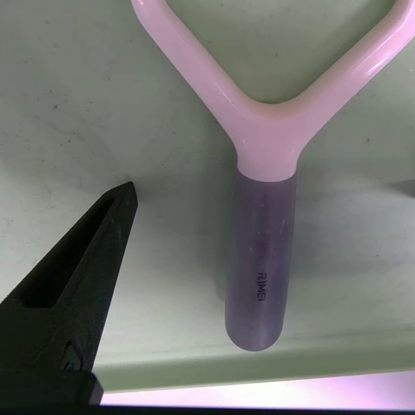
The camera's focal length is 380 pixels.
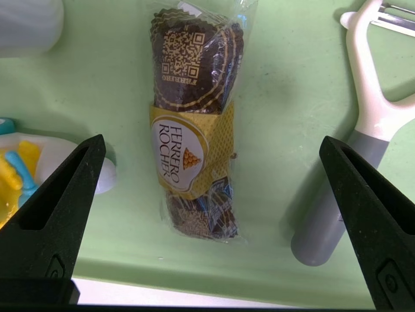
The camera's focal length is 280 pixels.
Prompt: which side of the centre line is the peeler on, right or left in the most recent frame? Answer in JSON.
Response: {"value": "right"}

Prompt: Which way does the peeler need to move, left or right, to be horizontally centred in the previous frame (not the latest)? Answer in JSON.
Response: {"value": "left"}

